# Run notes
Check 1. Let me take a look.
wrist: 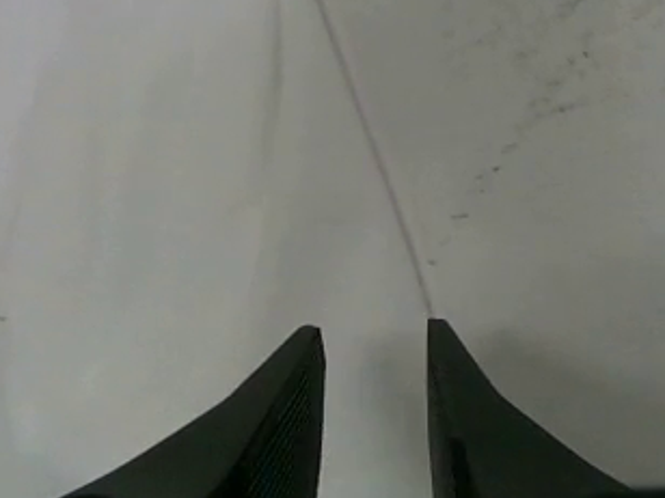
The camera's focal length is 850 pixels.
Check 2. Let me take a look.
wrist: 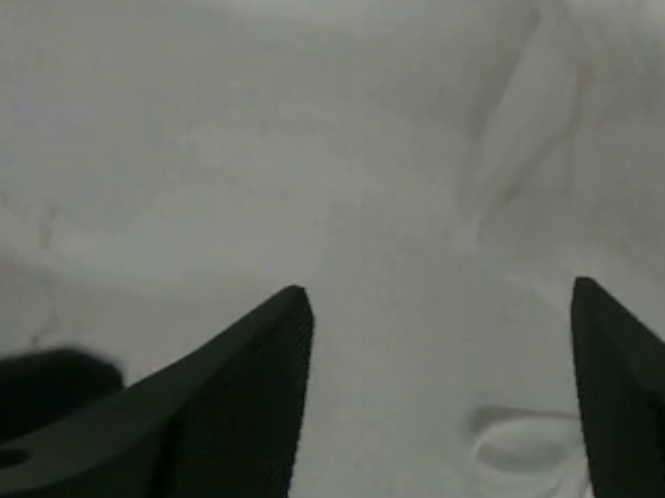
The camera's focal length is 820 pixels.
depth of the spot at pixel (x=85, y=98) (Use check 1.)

The z-distance from the camera to the spot at pixel (x=85, y=98) is 9 inches.

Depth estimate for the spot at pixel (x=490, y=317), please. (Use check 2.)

The scene depth at the spot at pixel (x=490, y=317) is 9 inches.

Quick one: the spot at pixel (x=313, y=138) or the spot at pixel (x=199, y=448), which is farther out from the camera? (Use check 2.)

Between the spot at pixel (x=199, y=448) and the spot at pixel (x=313, y=138), the object deeper in the scene is the spot at pixel (x=313, y=138).

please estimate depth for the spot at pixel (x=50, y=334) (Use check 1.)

The camera sees the spot at pixel (x=50, y=334) at a depth of 10 inches.

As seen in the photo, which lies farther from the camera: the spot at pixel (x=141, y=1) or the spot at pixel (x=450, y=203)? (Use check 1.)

Checking the spot at pixel (x=141, y=1) against the spot at pixel (x=450, y=203), the farther from the camera turns out to be the spot at pixel (x=141, y=1).

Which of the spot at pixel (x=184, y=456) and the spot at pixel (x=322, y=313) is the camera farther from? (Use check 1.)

Measured from the camera, the farther of the spot at pixel (x=184, y=456) and the spot at pixel (x=322, y=313) is the spot at pixel (x=322, y=313).

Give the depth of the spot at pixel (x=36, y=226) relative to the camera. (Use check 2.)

The spot at pixel (x=36, y=226) is at a depth of 13 inches.

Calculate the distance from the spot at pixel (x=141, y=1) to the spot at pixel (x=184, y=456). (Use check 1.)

Measured point to point, the spot at pixel (x=141, y=1) and the spot at pixel (x=184, y=456) are 6 inches apart.

